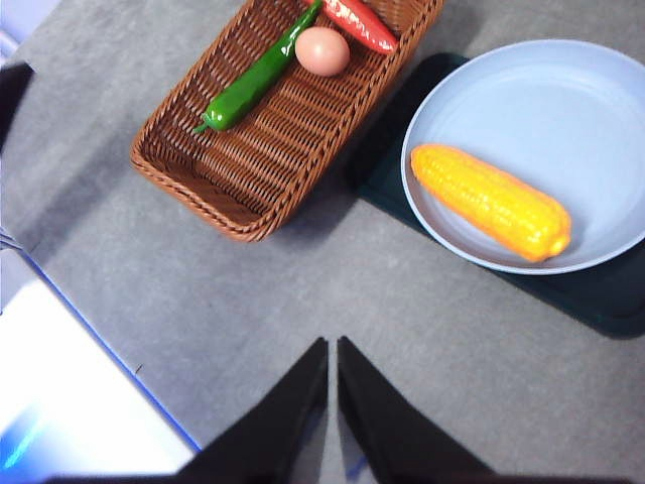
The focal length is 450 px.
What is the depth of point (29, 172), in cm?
57.8
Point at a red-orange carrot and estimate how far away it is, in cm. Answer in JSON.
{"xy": [360, 22], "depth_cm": 44.0}
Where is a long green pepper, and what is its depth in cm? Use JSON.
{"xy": [254, 83], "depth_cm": 45.8}
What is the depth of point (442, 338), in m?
0.346
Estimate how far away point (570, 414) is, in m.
0.303
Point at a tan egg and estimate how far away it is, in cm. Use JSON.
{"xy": [323, 51], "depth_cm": 43.1}
